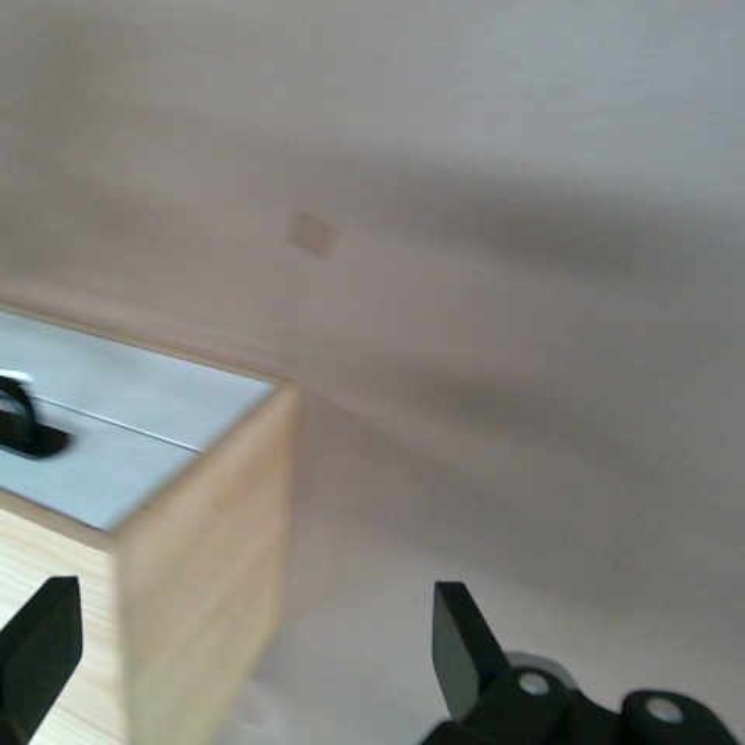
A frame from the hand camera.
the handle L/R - Left.
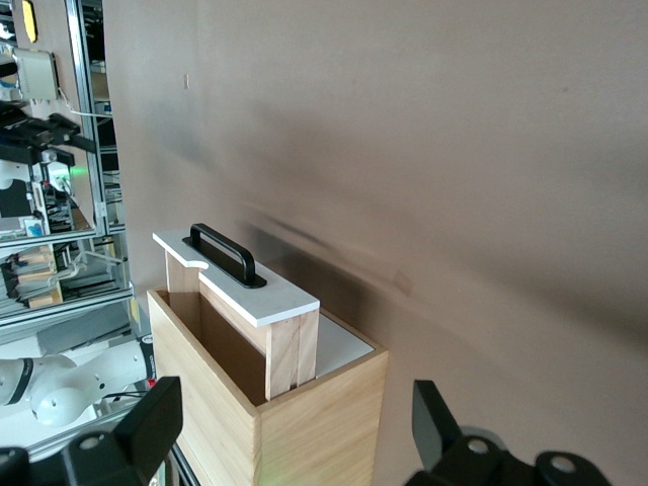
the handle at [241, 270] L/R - Left.
